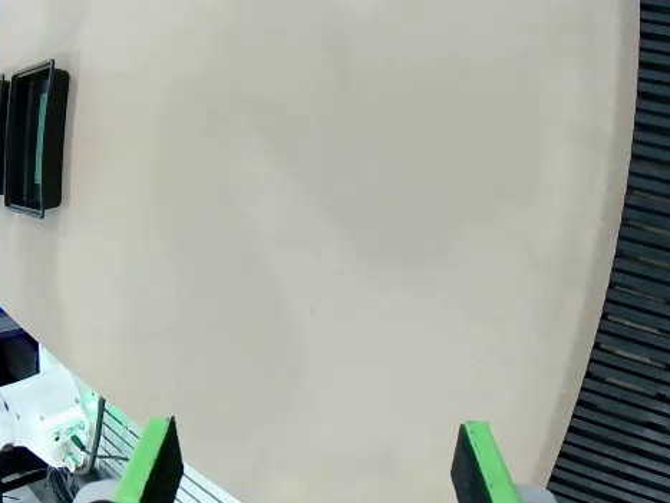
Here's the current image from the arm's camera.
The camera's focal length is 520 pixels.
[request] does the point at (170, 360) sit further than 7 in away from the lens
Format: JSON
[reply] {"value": true}
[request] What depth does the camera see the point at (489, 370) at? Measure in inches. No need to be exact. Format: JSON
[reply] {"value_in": 11}
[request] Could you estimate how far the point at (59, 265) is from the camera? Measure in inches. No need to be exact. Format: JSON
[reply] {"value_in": 22}
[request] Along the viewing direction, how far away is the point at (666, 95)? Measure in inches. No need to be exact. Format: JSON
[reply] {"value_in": 8}
